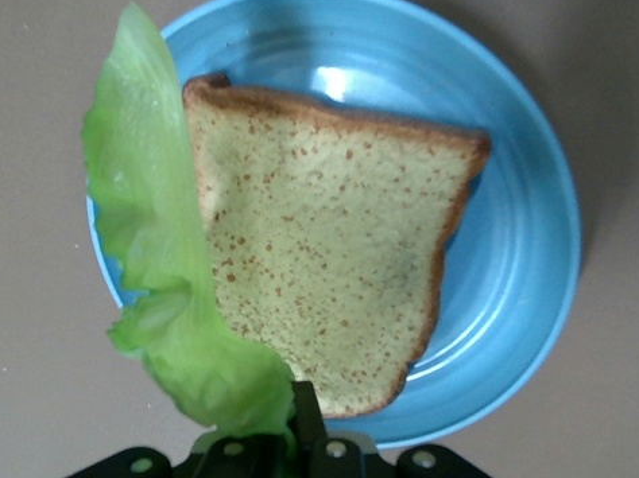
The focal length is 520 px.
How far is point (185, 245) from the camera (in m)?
0.13
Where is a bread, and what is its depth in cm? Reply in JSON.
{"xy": [330, 206], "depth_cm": 20.1}
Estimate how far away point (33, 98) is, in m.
0.25
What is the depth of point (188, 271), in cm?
12.9
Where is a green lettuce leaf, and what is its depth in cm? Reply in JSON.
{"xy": [225, 380], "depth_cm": 12.4}
